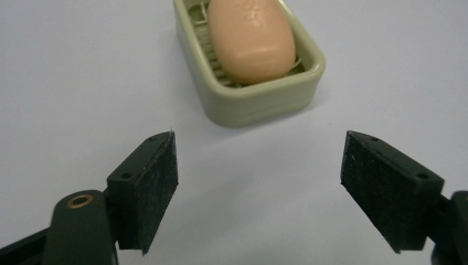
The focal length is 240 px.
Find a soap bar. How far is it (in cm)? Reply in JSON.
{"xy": [252, 38], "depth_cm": 15.1}
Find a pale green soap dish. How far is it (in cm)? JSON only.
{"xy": [237, 105], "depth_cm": 14.8}
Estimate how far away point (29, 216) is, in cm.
13.2
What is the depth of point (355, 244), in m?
0.133
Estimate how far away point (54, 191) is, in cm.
13.9
